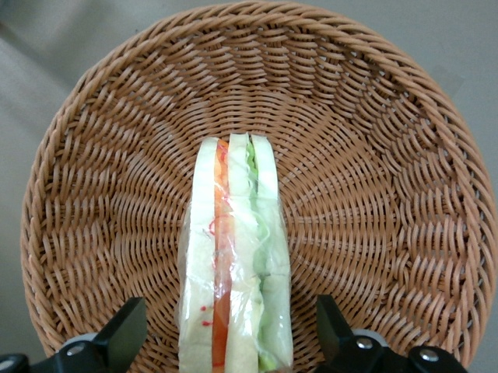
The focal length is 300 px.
Moving the sandwich at column 233, row 272 horizontally to reach the basket at column 373, row 155: right or left?
Answer:
right
Relative to the sandwich at column 233, row 272, is the basket at column 373, row 155 farther from or closer to the camera?
Answer:
farther
Does the basket at column 373, row 155 need to move down or up in the image so that it reaches the sandwich at column 233, row 272?
Answer:
down
